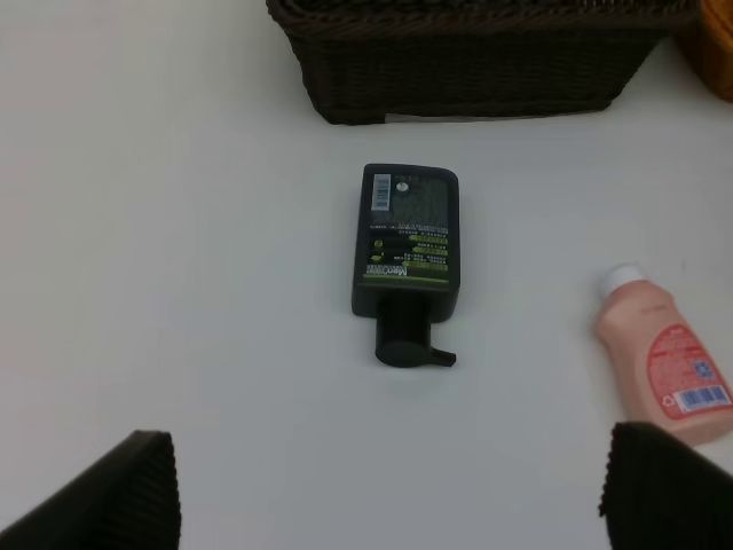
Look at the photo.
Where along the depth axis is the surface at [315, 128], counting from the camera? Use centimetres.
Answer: 52.2 centimetres
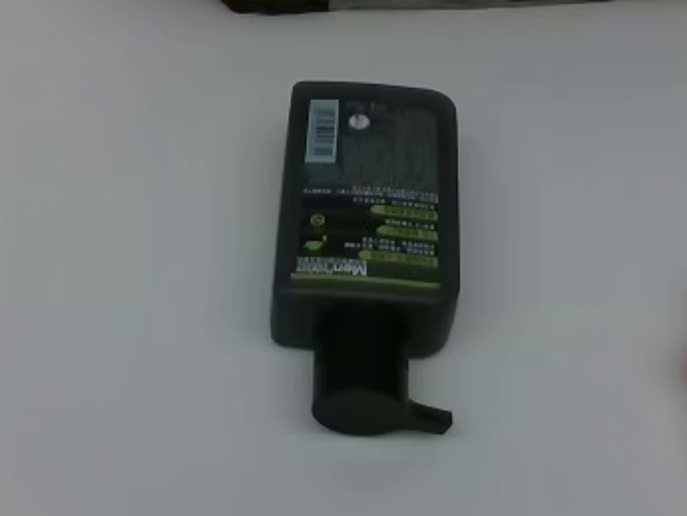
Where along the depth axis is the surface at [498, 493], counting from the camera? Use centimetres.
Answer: 40.3 centimetres
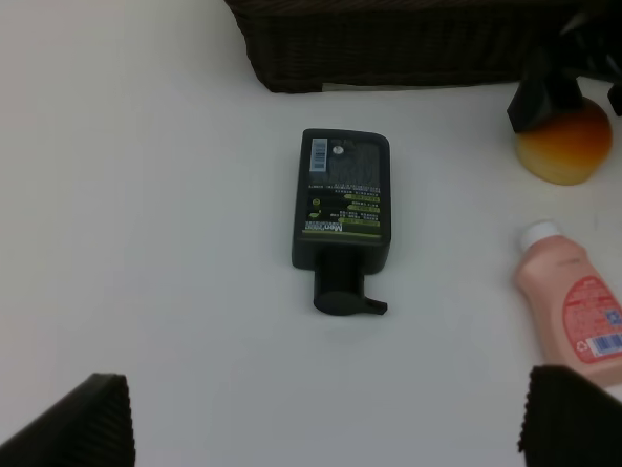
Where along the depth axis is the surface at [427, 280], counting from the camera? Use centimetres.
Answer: 43.1 centimetres
